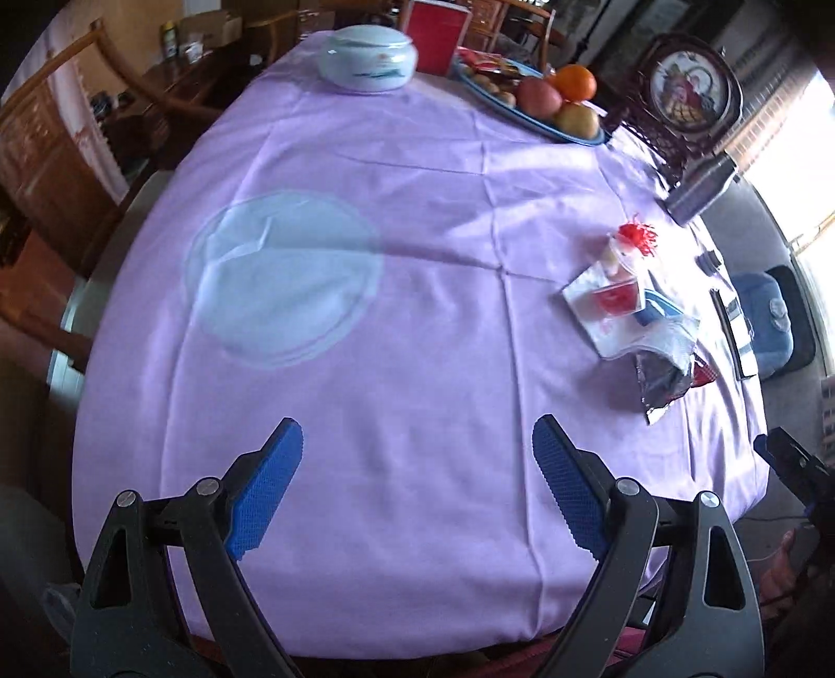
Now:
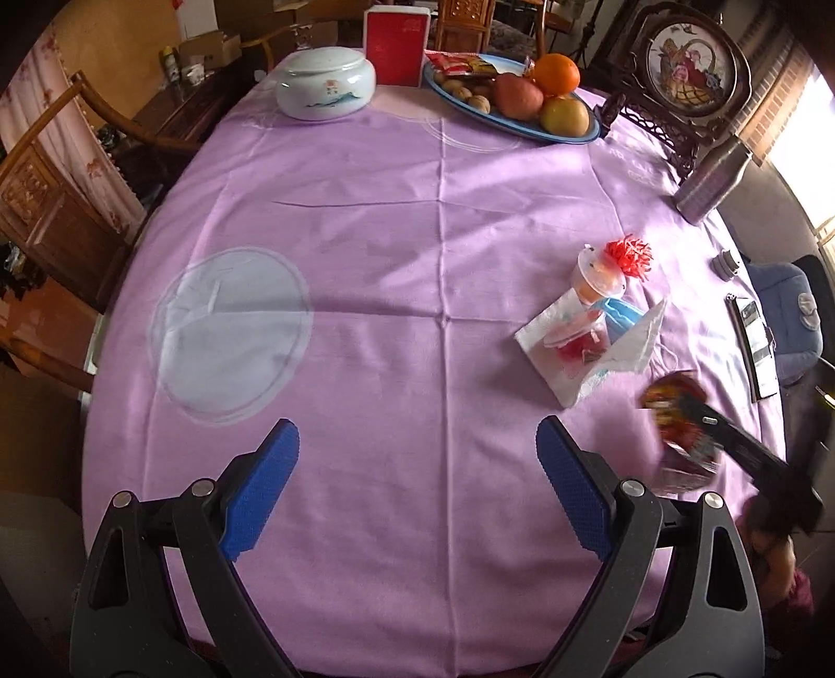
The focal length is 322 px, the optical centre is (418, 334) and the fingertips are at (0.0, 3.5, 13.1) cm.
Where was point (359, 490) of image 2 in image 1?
[439, 432]
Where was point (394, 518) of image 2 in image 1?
[476, 458]
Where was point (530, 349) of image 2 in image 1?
[574, 305]
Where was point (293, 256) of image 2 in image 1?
[354, 203]
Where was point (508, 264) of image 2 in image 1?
[546, 235]
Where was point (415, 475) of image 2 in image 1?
[493, 413]
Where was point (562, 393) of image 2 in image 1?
[601, 345]
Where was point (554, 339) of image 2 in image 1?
[592, 299]
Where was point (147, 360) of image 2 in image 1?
[178, 296]
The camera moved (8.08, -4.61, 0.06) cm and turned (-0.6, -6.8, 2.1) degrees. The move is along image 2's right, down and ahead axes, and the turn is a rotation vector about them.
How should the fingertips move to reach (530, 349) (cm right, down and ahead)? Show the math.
Match in image 1: (574, 305)
Lens distortion: too large to triangulate
Depth by eye ~ 24.8 cm
Right of the camera ~ 9.0 cm
Down from the camera ~ 1.3 cm
Offset = (right, down, depth) - fingertips = (9.0, 1.3, 24.8) - (0.0, 3.5, 13.1) = (9.0, -2.2, 11.7) cm
Between the fingers? no
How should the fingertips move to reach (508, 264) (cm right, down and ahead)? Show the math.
Match in image 1: (546, 235)
Lens distortion: too large to triangulate
Depth by eye ~ 28.1 cm
Right of the camera ~ 8.2 cm
Down from the camera ~ -6.3 cm
Offset = (right, down, depth) - fingertips = (8.2, -6.3, 28.1) - (0.0, 3.5, 13.1) = (8.2, -9.8, 15.0) cm
Between the fingers? no
